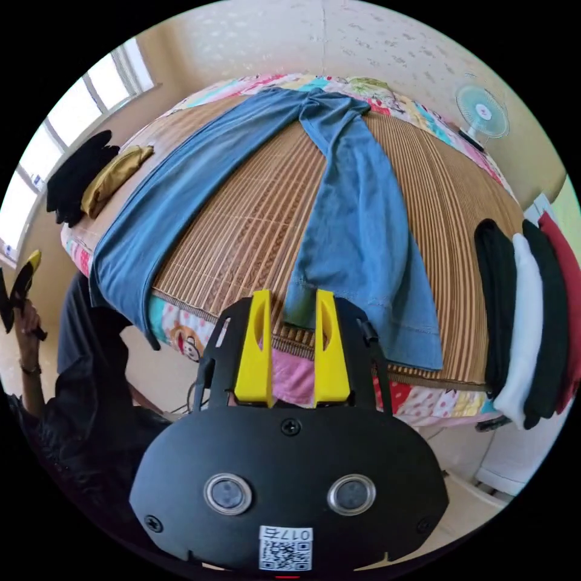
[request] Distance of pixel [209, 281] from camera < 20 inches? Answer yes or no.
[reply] yes
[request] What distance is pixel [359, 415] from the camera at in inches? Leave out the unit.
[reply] 1.8
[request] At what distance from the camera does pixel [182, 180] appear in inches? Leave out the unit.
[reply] 9.9
